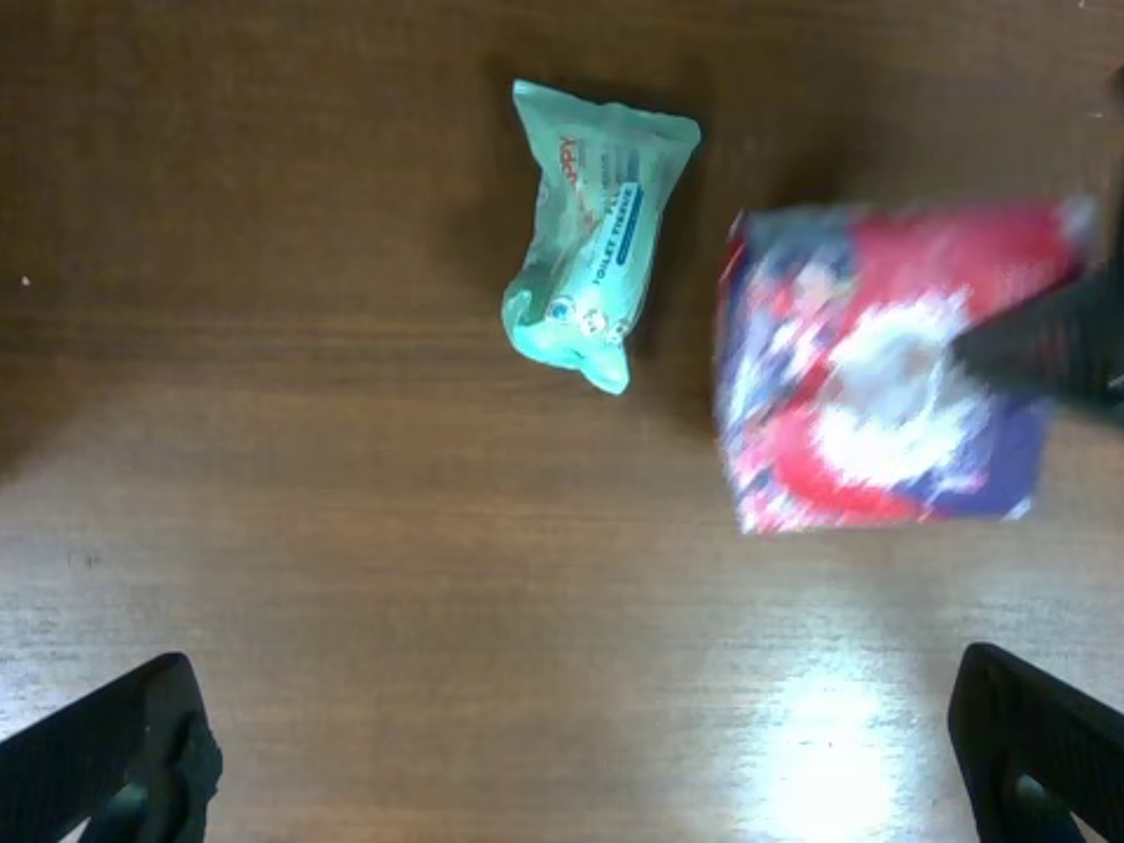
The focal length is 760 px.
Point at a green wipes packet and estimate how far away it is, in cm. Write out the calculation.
Location: (614, 151)
Endpoints: (549, 364), (608, 104)
Span in the image = √((608 - 549)² + (364 - 104)²) = 267 px
Actual span ≈ 11.4 cm
Distance from the camera = focal length × actual span / span in the image = 760 × 11.4 / 267 = 32.4 cm
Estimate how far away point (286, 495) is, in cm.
35.9
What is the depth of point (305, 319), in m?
0.35
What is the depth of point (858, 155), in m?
0.37
